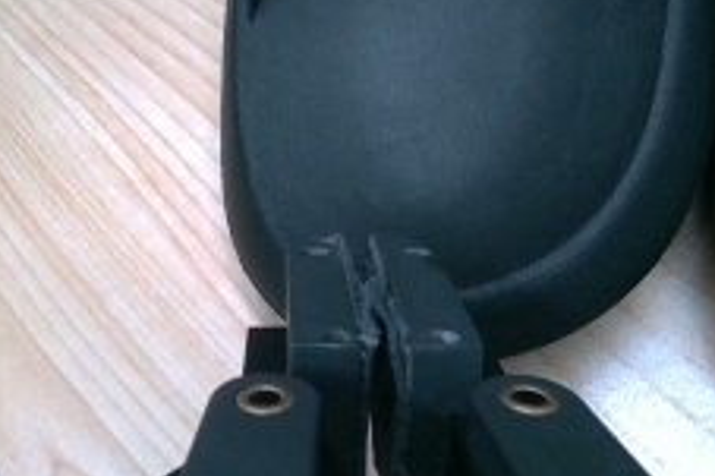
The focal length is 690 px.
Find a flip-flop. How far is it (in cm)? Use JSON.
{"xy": [470, 48], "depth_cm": 11.0}
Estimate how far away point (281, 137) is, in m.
0.12
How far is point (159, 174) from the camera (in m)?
0.17
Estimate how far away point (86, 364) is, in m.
0.15
